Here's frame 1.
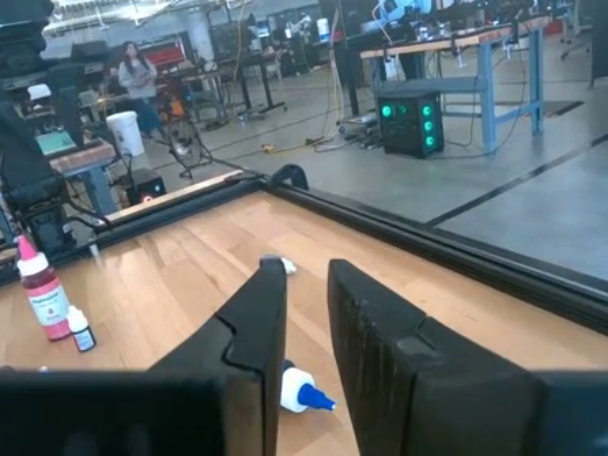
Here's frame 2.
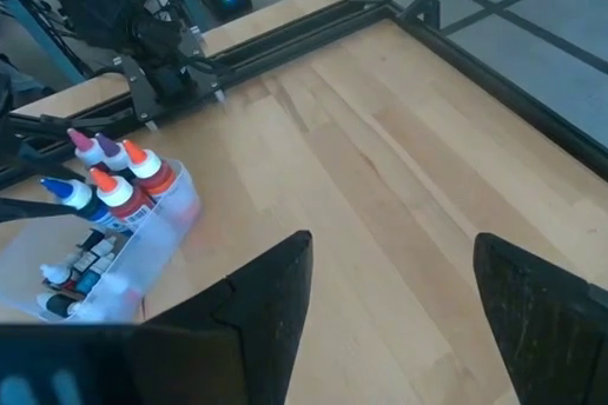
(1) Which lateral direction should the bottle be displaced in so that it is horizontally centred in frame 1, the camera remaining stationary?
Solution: Right
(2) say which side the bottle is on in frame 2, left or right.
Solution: Left
